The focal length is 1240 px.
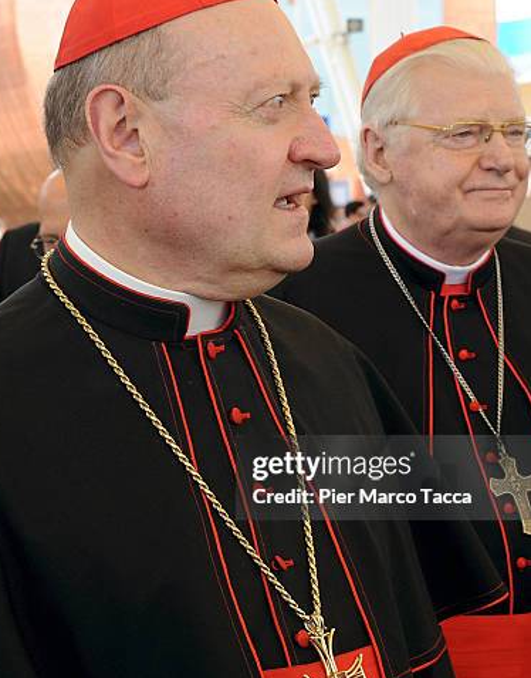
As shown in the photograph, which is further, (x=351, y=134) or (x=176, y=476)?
(x=351, y=134)

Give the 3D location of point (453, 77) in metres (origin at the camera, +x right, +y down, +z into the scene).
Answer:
(0.40, -0.56, 2.66)

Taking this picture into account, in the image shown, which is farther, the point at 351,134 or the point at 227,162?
the point at 351,134

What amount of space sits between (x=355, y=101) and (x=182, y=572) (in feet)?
39.6

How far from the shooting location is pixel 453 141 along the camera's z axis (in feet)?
8.61

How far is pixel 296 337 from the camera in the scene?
202 cm

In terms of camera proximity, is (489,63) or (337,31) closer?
(489,63)

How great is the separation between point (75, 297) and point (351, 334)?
40.7 inches

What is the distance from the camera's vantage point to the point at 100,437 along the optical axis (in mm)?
1713

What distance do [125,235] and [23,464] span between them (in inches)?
14.1

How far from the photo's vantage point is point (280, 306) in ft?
6.93

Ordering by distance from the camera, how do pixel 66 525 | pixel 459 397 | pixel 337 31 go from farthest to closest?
1. pixel 337 31
2. pixel 459 397
3. pixel 66 525

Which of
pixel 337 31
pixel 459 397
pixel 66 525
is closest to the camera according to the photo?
pixel 66 525

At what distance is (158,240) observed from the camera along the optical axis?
5.75 ft

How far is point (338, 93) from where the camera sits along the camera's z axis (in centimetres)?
1347

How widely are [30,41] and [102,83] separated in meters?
13.5

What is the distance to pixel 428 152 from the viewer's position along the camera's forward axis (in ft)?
8.70

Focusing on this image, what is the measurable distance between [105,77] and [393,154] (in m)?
1.11

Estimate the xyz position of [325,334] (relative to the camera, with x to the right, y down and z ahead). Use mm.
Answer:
(102, -7, 2097)

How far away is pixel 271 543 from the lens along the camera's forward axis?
1775mm

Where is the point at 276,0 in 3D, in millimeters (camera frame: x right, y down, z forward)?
(16, -498, 1827)

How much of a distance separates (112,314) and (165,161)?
0.24m

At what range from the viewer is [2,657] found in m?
1.54
